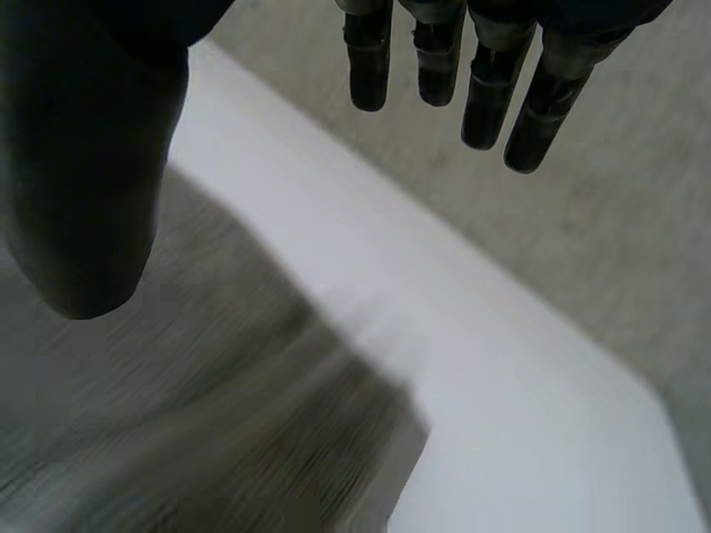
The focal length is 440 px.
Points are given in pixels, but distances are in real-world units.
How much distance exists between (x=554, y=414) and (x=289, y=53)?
0.655 metres

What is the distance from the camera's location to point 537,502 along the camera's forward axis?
340 millimetres

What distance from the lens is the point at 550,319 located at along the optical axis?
609 mm

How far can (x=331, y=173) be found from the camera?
0.589 meters

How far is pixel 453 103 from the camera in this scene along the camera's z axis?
0.626 meters

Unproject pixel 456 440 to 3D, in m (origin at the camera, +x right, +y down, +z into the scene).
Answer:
(0.084, 0.143, 0.351)

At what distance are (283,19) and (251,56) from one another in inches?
3.42

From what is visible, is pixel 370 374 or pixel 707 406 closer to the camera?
pixel 370 374

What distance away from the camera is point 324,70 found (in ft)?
2.309

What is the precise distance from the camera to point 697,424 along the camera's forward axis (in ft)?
1.944

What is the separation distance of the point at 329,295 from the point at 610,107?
43.9 cm

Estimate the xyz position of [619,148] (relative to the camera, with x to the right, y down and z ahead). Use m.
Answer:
(0.341, -0.146, 0.553)

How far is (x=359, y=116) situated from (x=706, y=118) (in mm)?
450

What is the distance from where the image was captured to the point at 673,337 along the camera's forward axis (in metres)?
0.580

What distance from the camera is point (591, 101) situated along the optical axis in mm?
554

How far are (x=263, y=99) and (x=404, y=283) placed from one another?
387 mm

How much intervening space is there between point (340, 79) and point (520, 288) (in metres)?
0.425

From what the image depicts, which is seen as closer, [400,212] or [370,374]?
[370,374]

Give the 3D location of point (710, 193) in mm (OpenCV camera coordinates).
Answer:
(435, -84, 525)

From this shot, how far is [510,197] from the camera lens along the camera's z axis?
0.628 m

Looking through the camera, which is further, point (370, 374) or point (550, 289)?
point (550, 289)
